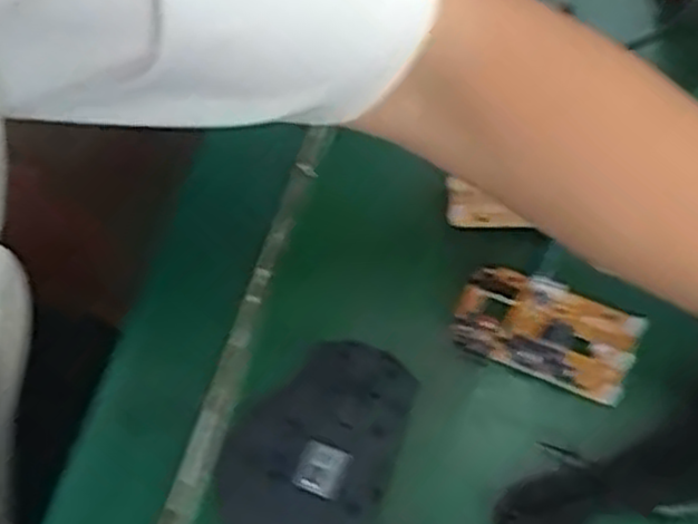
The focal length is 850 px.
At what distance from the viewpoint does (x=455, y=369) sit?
393mm

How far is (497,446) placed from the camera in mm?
378

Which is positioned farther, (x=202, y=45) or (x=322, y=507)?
(x=322, y=507)

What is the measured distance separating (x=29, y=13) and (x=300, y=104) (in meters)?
0.088

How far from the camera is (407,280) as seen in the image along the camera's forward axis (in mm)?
413

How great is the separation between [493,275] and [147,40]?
0.647ft

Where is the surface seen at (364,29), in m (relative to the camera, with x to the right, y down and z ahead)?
(0.005, -0.076, 0.280)

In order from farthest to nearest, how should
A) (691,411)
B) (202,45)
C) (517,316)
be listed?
(517,316)
(691,411)
(202,45)

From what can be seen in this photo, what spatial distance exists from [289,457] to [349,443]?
0.028 meters

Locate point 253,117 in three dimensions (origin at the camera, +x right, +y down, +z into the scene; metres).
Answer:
(-0.033, -0.051, 0.305)

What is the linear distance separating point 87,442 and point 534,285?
21.8 cm

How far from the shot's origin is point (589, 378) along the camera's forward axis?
1.238 ft

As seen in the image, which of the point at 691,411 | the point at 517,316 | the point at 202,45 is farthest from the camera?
the point at 517,316

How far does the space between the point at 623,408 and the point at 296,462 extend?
14.8cm

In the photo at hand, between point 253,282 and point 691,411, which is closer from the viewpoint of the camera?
point 691,411

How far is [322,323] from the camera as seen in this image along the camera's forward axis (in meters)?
0.407

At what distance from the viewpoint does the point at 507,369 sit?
0.387 meters

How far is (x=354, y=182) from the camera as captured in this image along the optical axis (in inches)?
17.22

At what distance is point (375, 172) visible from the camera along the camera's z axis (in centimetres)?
43.6

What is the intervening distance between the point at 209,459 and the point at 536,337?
0.529 feet

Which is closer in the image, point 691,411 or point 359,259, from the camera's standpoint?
point 691,411

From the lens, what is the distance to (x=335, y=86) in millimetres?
286

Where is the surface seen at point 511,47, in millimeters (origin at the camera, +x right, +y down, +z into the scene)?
(58, -77, 305)
